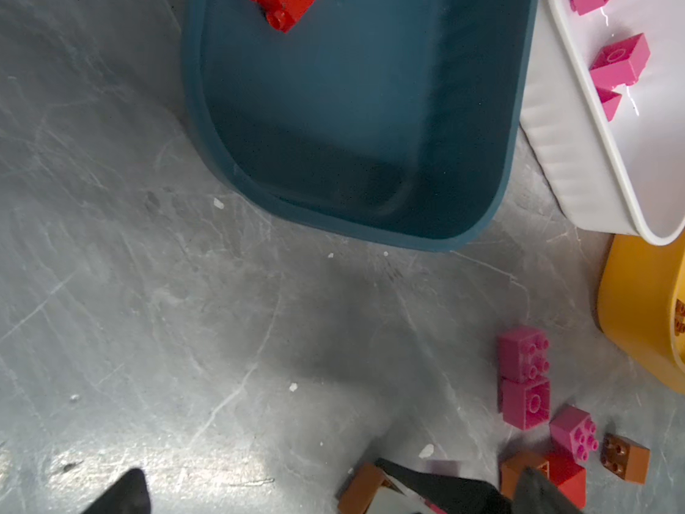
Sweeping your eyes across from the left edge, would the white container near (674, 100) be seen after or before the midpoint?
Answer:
after
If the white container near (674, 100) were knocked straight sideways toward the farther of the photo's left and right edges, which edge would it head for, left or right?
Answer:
left
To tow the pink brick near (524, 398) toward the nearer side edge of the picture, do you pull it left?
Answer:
no
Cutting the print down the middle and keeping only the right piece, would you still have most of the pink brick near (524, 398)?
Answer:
yes
